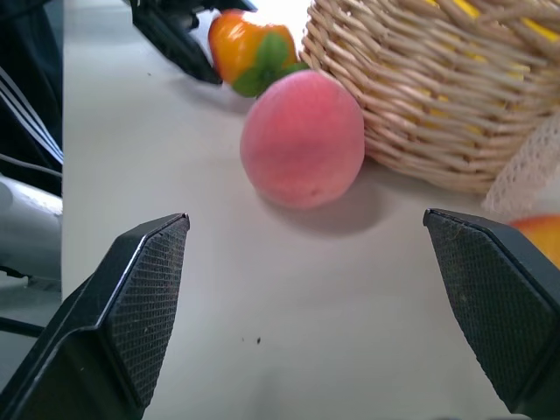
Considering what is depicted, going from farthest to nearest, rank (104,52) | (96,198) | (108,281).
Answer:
(104,52) → (96,198) → (108,281)

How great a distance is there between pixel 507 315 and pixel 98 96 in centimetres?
29.3

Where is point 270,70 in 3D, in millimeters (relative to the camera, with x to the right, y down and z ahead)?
(-3, -93, 231)

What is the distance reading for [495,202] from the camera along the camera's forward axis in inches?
7.87

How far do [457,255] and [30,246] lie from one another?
41.8cm

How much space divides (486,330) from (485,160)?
15.0 centimetres

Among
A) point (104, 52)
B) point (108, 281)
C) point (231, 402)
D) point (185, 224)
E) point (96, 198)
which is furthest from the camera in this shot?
point (104, 52)

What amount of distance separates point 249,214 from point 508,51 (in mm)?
152

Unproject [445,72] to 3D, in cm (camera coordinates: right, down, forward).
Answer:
(8.3, -6.7, 16.7)

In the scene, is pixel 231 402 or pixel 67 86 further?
pixel 67 86

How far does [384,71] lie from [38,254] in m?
0.39

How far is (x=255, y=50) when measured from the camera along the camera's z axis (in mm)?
222

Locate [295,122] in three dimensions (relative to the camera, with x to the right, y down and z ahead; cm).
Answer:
(1.0, -4.2, 16.8)

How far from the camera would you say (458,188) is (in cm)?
21.1

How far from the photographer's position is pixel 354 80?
0.20 metres

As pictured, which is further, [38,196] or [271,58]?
[38,196]

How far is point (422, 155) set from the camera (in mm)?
202

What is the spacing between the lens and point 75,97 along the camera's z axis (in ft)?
0.87

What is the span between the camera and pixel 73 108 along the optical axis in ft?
0.84

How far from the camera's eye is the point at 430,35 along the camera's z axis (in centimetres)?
16.2

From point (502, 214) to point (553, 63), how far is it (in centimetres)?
9.3

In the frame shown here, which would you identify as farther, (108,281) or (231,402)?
(231,402)

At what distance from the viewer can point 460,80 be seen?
0.546 ft
